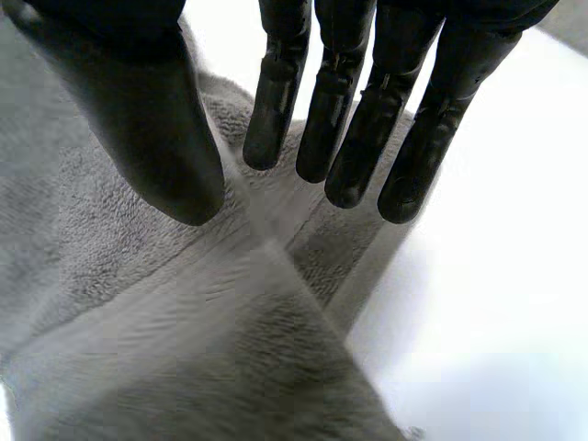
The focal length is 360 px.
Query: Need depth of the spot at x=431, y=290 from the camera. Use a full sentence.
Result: The estimated depth of the spot at x=431, y=290 from the camera is 264 millimetres.
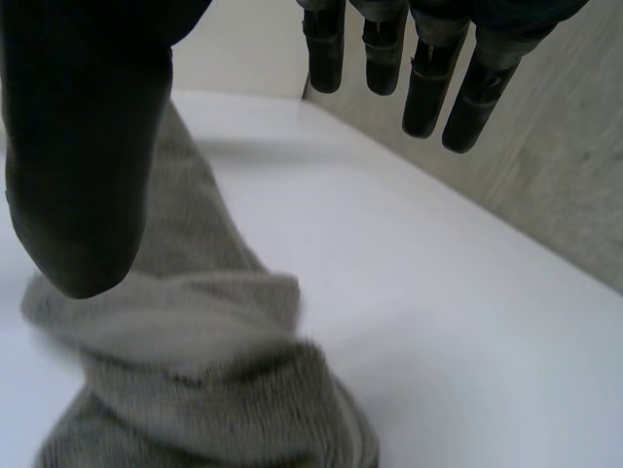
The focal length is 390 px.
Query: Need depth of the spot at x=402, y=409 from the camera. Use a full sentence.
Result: The estimated depth of the spot at x=402, y=409 from the camera is 307 millimetres.
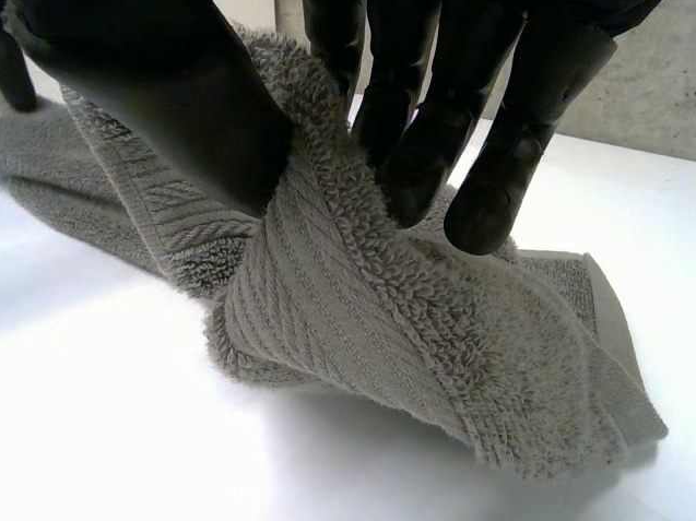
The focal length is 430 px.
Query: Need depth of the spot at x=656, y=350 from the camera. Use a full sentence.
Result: The estimated depth of the spot at x=656, y=350 from the camera is 258 millimetres.
